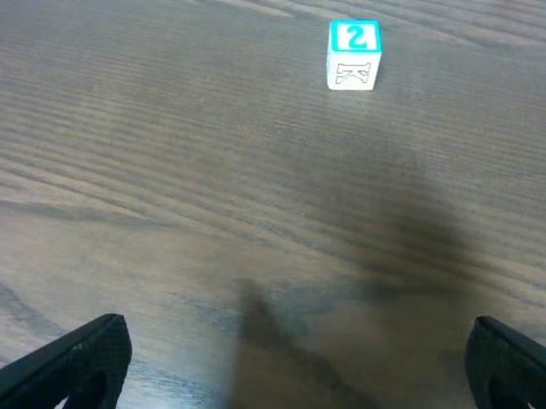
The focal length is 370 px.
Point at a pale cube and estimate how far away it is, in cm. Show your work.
Location: (354, 35)
Endpoints: (328, 54), (380, 54)
Apparent span = 380 - 328 = 52 px
Physical span ≈ 3.0 cm
Distance from the camera = focal length · physical span / apparent span = 370 · 3.0 / 52 = 21.3 cm
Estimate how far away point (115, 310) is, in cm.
17.4
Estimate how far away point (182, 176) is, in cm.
20.8
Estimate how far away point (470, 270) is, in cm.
18.2
